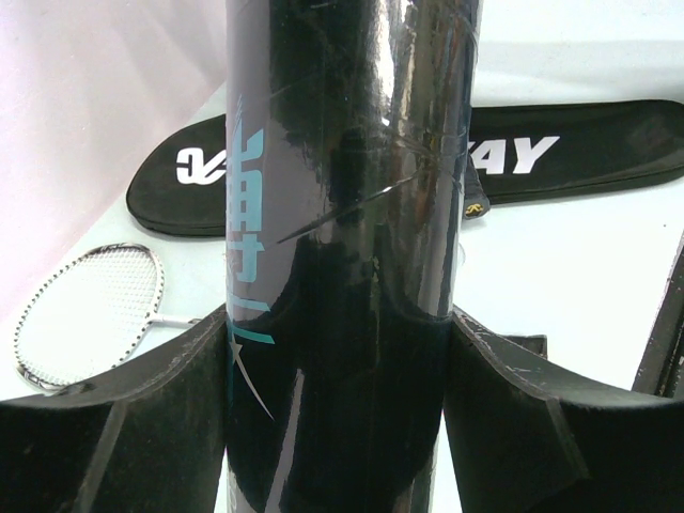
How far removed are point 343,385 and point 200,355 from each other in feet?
0.117

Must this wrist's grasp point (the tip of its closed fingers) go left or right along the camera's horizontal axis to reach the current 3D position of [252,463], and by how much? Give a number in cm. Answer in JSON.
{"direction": "left", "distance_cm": 2.2}

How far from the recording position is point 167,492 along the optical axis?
0.086 meters

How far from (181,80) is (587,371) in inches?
27.81

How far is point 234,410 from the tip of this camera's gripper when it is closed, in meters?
0.052

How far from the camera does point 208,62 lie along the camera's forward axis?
28.42 inches

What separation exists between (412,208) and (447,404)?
70 millimetres

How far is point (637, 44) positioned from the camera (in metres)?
0.471

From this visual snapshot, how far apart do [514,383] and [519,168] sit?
0.393m

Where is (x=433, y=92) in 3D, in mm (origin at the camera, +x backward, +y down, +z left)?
(-94, -38, -20)

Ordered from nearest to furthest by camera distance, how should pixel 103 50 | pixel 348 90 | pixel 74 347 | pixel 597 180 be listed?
pixel 348 90
pixel 597 180
pixel 74 347
pixel 103 50

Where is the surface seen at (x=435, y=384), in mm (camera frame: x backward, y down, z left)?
(-110, 33, -24)

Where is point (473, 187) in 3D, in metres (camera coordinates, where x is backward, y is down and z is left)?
(-0.398, -0.069, -0.123)

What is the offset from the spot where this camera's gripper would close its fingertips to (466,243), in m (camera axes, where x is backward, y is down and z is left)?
(-0.262, -0.034, -0.121)

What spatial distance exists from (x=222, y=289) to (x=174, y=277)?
7.9 centimetres

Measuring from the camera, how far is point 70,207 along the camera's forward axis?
2.020 feet

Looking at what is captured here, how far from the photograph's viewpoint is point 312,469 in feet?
0.329

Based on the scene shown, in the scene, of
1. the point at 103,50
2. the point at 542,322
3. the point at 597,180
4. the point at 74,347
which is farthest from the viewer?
the point at 103,50

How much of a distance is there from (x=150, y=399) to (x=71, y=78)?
657 mm

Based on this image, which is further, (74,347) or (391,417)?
(74,347)

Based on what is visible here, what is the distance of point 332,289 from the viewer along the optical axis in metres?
0.095

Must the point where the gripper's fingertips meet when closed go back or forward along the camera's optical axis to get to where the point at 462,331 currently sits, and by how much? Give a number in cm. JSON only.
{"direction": "back", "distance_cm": 3.4}

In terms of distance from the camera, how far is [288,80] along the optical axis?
9.2cm

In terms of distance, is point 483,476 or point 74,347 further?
point 74,347

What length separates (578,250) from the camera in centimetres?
37.1

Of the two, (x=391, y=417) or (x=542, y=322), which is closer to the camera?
(x=391, y=417)

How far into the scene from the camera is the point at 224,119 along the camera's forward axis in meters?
0.647
